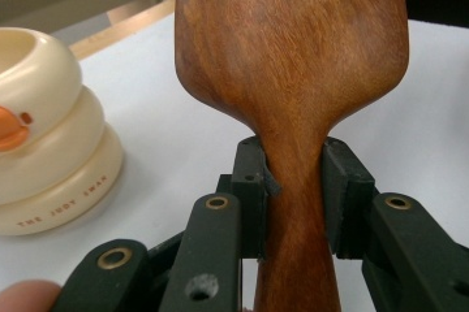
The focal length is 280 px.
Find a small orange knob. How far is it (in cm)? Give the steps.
Position in the image: (5, 133)
Edge pixels: (6, 108), (6, 150)
Size in the image = 150 - 108 = 42 px
Real size ≈ 2.0 cm
Distance = focal length * real size / size in the image = 280 * 2.0 / 42 = 13.3 cm
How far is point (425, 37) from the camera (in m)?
0.346
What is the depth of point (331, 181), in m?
0.085
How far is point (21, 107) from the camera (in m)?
0.133
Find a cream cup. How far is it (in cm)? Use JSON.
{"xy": [33, 77], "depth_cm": 13.9}
